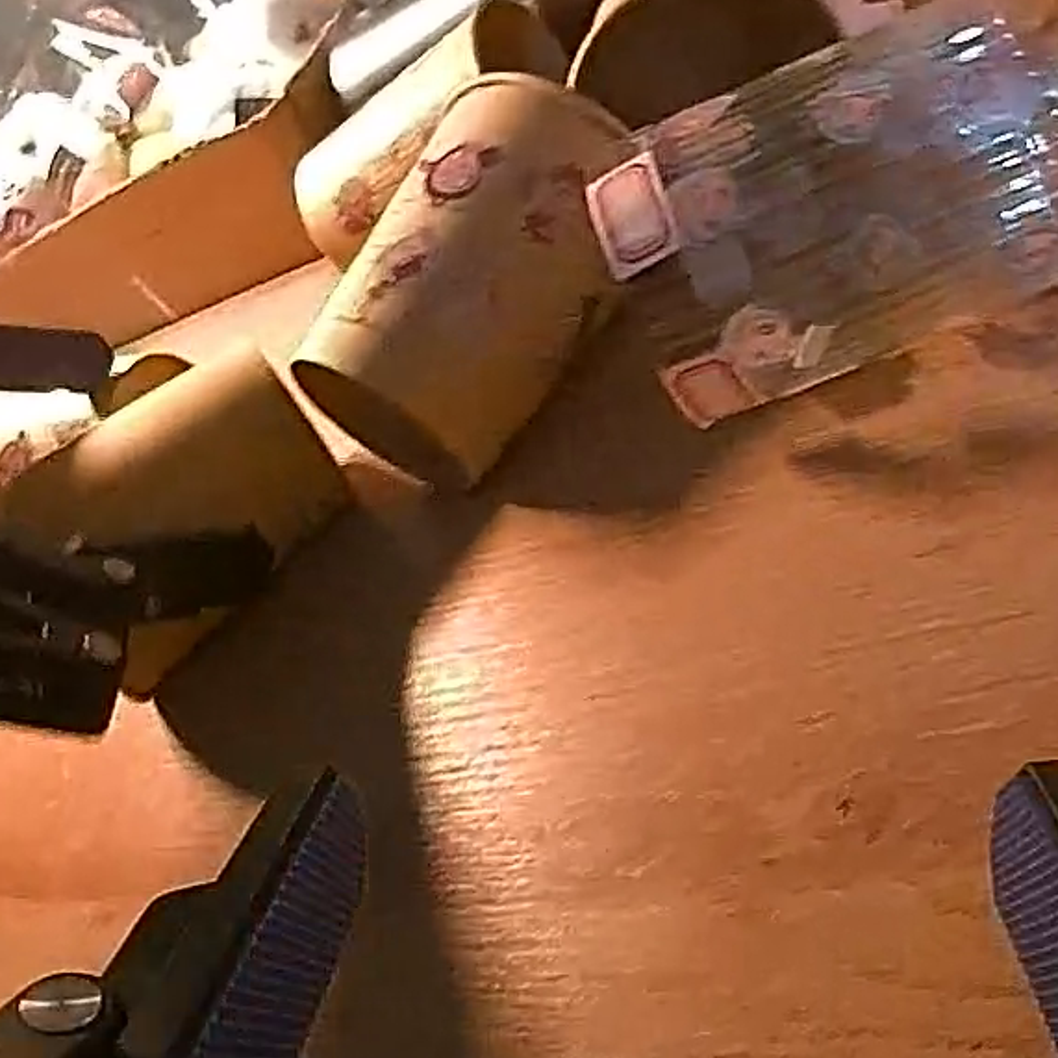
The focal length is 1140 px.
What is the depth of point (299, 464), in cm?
27.1
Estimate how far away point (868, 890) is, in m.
0.161
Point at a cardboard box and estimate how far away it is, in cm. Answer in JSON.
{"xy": [195, 228], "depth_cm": 42.0}
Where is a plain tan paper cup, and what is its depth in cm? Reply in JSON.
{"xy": [473, 286], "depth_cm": 24.8}
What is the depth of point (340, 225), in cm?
34.4
